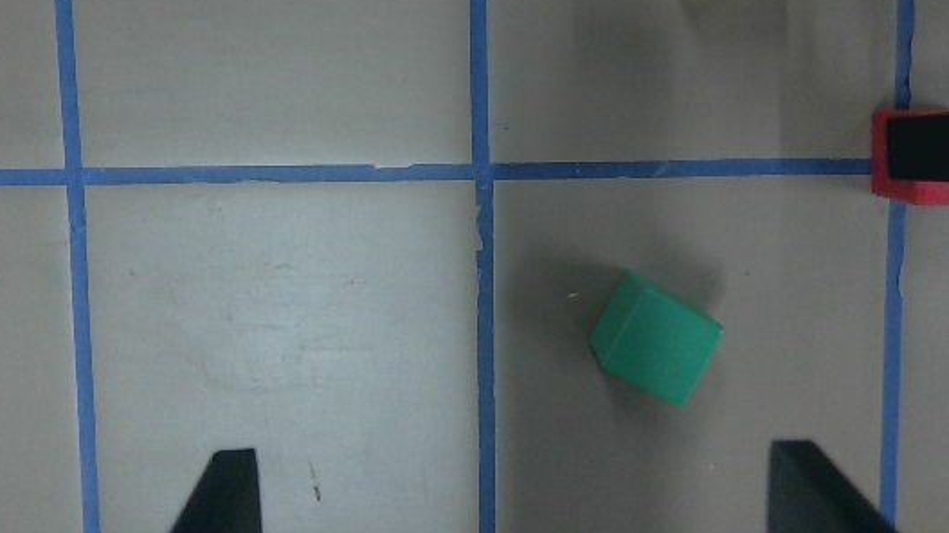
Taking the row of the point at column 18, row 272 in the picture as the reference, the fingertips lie below it.
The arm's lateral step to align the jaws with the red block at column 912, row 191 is 22.9 cm right.
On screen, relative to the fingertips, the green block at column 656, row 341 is higher.
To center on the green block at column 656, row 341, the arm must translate right.
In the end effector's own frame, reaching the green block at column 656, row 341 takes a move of 9.7 cm right, 6.6 cm down and 27.1 cm forward.
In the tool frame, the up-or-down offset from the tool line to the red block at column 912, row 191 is 1.2 cm up.
